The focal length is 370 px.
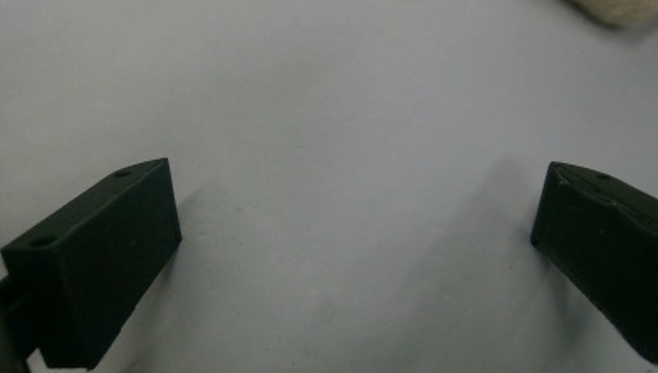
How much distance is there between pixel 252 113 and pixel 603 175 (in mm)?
90

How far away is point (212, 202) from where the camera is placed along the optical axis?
99mm

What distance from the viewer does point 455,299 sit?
0.294ft

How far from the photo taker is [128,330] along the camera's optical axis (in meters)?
0.087

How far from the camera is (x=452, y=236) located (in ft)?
0.315

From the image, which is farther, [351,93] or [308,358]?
[351,93]

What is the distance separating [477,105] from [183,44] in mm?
98

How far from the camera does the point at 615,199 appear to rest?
6.2 centimetres

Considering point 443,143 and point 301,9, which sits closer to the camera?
point 443,143

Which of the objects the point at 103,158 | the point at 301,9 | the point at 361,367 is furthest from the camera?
the point at 301,9

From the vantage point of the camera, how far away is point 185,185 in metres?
0.101

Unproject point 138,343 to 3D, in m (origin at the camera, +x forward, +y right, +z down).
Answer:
(0.085, -0.045, 0.037)

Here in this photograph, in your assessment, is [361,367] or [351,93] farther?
[351,93]

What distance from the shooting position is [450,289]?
0.091 m

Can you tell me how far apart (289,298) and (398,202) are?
0.125 feet

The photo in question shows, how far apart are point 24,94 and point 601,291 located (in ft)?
0.522

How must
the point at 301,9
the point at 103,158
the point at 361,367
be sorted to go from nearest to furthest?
the point at 361,367 < the point at 103,158 < the point at 301,9

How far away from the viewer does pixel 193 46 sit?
121 mm

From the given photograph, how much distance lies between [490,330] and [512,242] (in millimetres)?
24

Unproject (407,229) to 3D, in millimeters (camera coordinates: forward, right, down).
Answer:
(97, 21, 11)

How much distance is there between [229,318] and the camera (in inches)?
3.46

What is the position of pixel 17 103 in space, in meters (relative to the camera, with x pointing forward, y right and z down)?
(0.111, -0.095, -0.025)

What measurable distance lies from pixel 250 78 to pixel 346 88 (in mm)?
31
